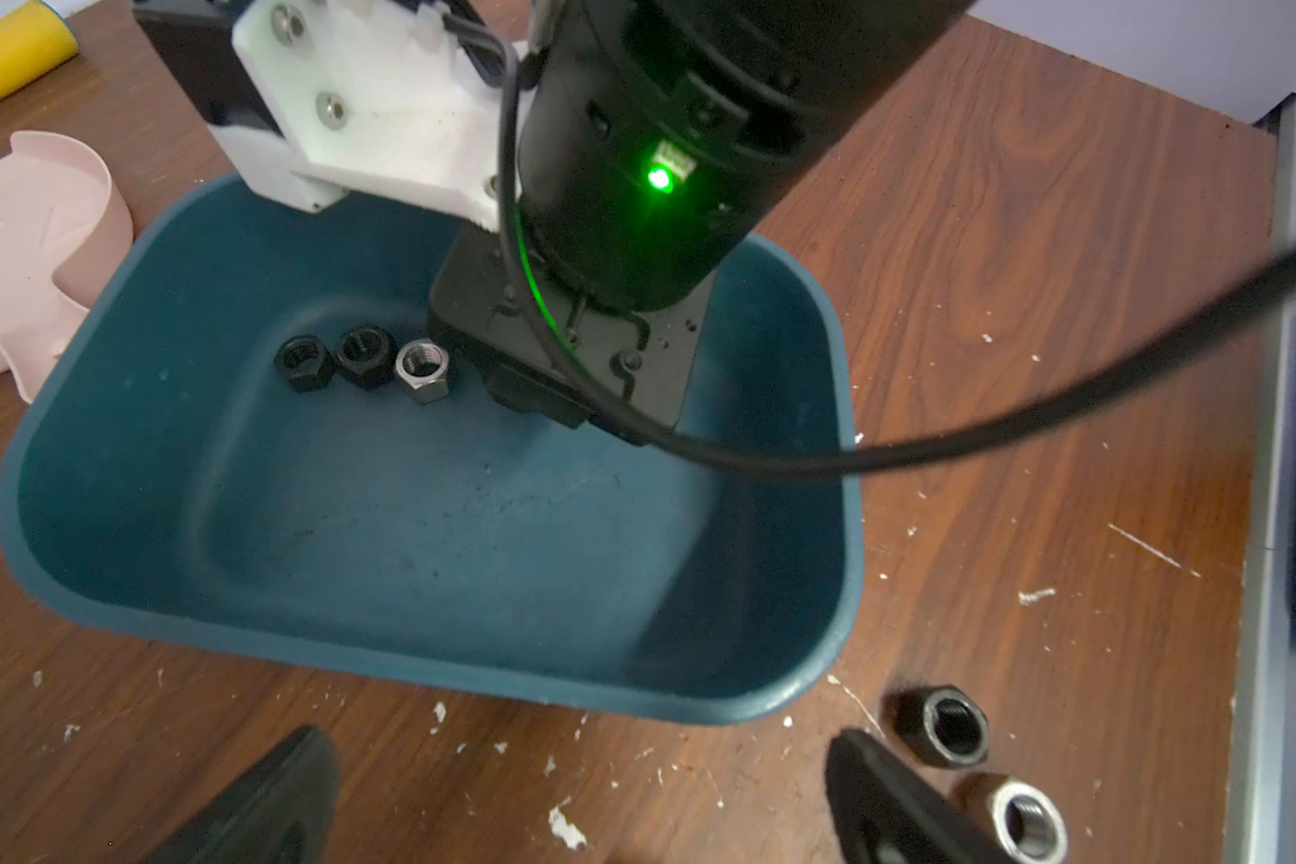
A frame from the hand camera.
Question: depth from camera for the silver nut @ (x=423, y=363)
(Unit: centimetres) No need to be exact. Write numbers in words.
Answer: twenty-three centimetres

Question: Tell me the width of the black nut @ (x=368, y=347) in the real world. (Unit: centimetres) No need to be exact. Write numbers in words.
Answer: three centimetres

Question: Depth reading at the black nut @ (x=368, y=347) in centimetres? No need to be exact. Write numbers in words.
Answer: twenty-three centimetres

